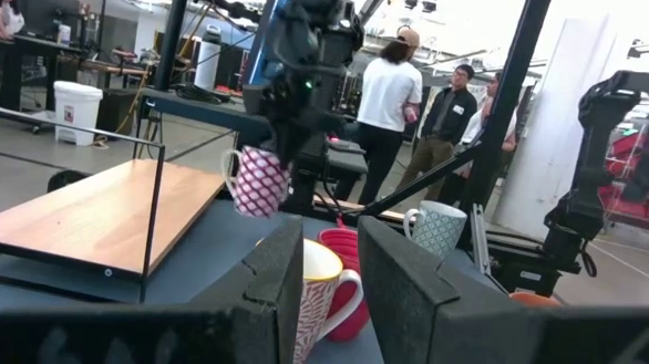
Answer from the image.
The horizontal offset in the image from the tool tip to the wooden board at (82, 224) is 274 mm to the left.
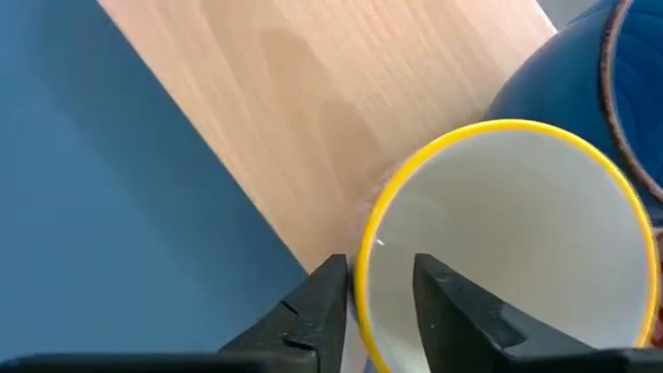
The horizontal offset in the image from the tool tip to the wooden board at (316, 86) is 30 mm to the left.
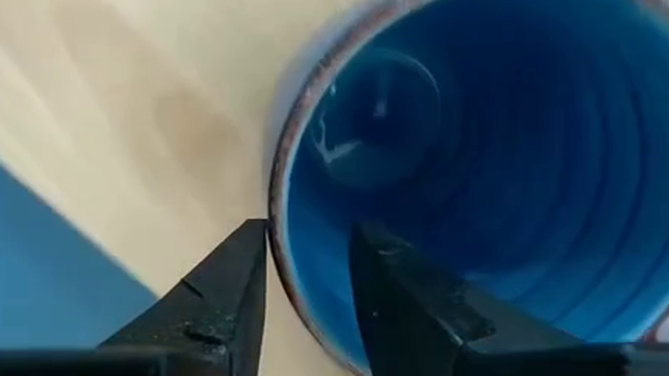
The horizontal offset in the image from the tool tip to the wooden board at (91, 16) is 74 mm to the left.
